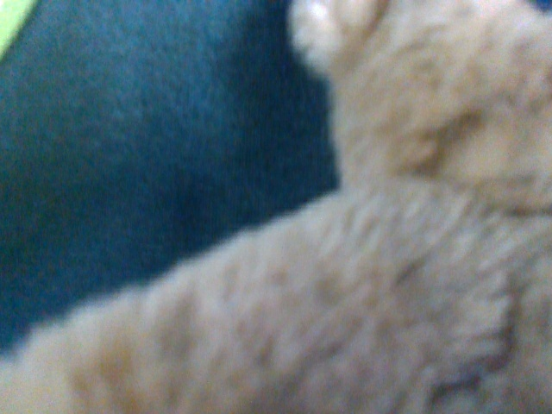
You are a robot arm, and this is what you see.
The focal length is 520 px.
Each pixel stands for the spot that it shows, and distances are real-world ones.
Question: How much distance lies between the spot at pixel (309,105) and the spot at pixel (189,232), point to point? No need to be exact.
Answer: About 29 mm.

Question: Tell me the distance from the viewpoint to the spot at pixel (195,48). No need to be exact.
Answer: About 87 mm.

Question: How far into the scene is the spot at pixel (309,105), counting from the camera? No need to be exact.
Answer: About 86 mm.

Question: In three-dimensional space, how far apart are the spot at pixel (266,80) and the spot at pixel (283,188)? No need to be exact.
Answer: About 18 mm.

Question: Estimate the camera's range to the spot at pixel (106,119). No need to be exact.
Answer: About 87 mm.

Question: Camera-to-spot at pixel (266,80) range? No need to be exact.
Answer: About 86 mm.

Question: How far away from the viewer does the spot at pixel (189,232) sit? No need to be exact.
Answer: About 87 mm.

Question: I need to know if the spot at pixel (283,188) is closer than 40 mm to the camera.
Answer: No.

